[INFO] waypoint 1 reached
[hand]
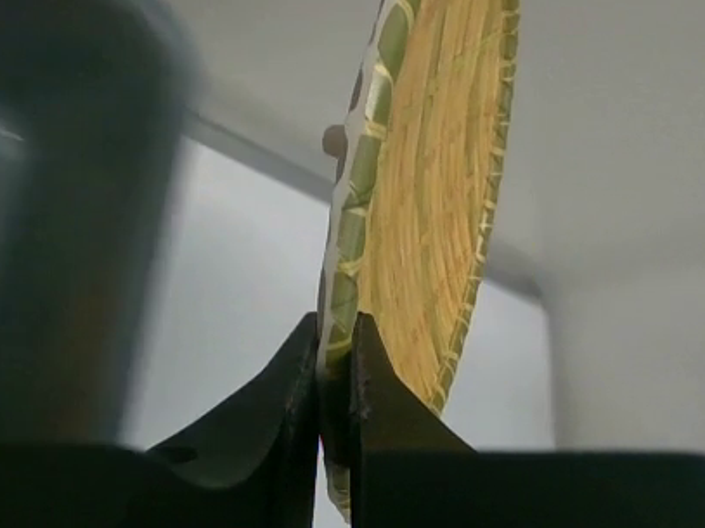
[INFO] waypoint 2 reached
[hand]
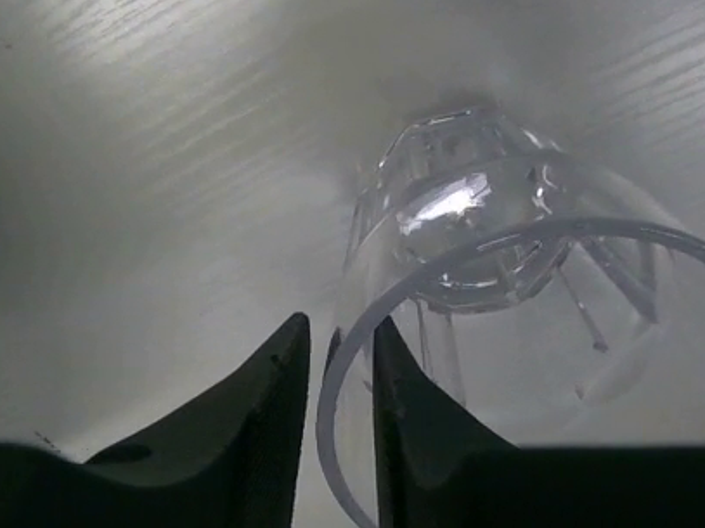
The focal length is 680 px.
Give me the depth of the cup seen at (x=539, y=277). 20.0 centimetres.
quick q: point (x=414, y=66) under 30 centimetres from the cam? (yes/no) Yes.
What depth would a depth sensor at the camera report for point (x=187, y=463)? 7.1 centimetres.
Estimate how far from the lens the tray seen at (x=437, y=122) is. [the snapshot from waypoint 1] 17.0 centimetres.
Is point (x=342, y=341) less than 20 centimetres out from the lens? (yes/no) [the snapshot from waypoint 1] Yes.
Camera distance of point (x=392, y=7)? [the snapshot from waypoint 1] 11.5 centimetres.
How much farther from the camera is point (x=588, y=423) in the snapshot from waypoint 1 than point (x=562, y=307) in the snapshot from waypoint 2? 76.7 centimetres.
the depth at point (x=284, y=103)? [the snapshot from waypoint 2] 18.1 centimetres.
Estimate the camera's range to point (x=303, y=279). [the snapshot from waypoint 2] 20.8 centimetres.
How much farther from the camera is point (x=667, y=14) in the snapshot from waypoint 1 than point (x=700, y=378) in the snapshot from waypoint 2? 19.6 centimetres.
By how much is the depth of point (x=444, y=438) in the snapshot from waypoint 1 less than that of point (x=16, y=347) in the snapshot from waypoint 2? 13.6 centimetres.
